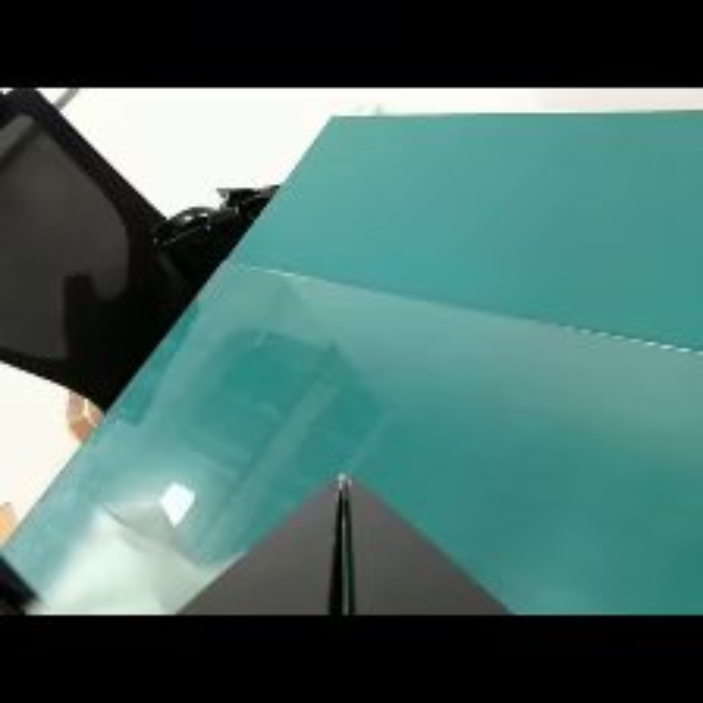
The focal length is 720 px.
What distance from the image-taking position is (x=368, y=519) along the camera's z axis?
0.138m

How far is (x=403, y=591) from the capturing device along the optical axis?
0.109 metres

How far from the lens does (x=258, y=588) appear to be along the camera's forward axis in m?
0.111

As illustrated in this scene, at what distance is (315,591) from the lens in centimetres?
11.4

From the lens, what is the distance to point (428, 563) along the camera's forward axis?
0.119 meters

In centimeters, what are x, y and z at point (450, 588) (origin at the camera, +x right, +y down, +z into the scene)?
(2.2, 3.0, 11.0)

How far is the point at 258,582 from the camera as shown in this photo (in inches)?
4.44

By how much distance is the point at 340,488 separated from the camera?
159mm

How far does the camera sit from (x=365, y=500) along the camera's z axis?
14.9 centimetres

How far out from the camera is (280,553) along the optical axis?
123 millimetres
